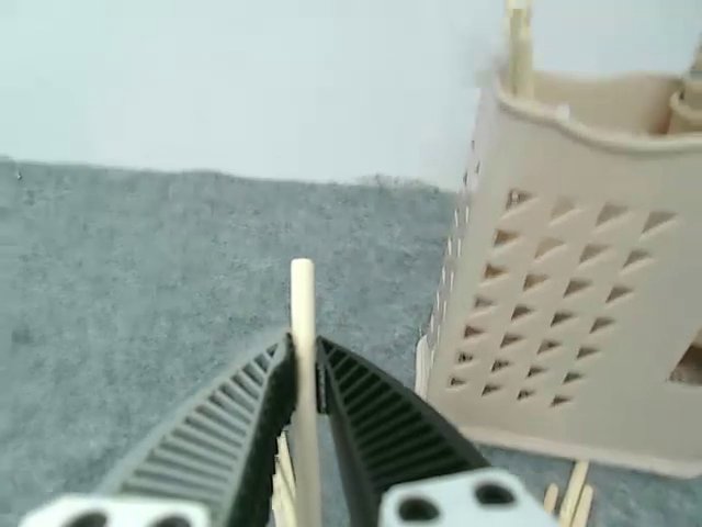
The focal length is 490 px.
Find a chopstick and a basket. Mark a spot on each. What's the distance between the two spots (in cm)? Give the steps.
Chopstick: pixel (304, 363), depth ≈ 13.0 cm
Basket: pixel (570, 298), depth ≈ 18.7 cm
Gap across the image ≈ 9.6 cm
Depth gap = 18.7 - 13.0 = 5.7 cm
Straight-line distance = √(gap across the image² + depth gap²) = √(9.6² + 5.7²) = 11.2 cm
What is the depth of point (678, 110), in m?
0.183
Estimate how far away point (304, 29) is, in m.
0.358
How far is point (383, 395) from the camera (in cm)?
10.2
